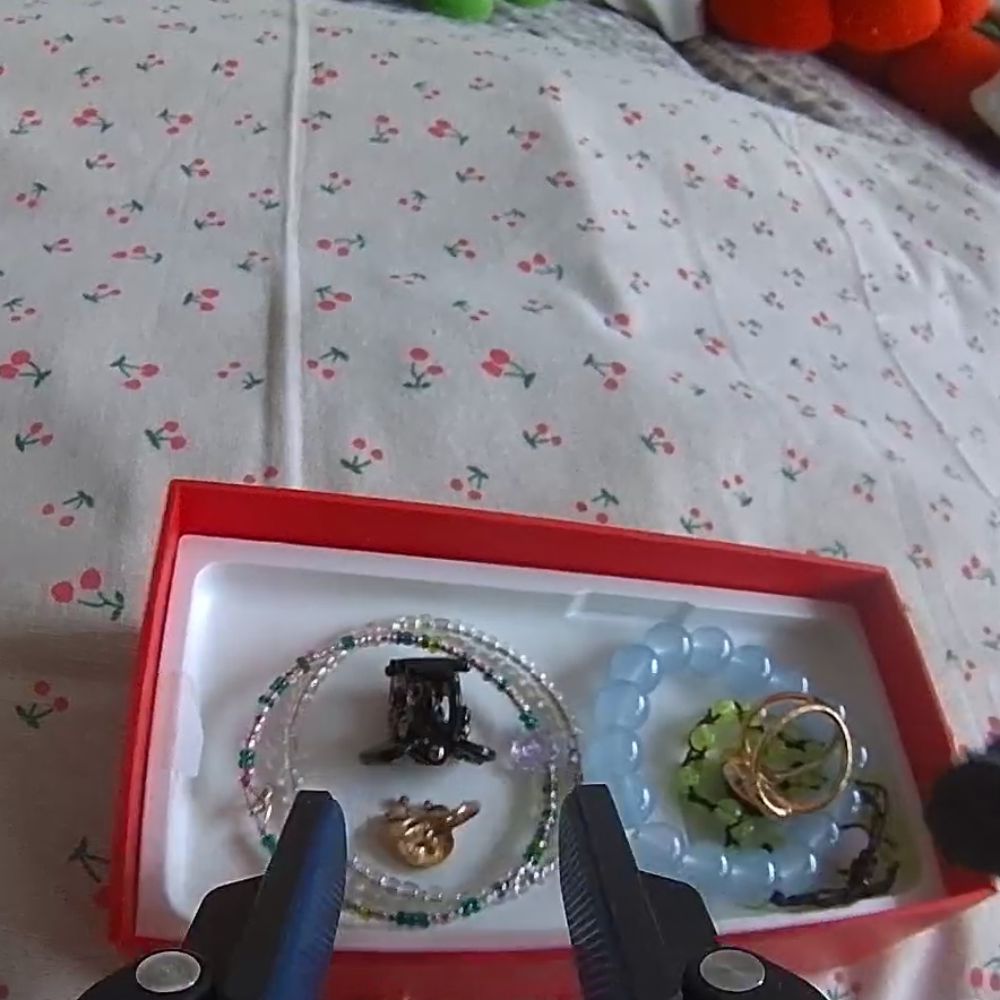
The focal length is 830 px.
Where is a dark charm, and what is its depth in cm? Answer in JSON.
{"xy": [432, 718], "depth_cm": 15.4}
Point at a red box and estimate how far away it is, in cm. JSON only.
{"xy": [199, 509], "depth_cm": 16.4}
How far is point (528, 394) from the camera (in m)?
0.272
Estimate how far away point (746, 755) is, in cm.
17.6
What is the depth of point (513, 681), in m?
0.176
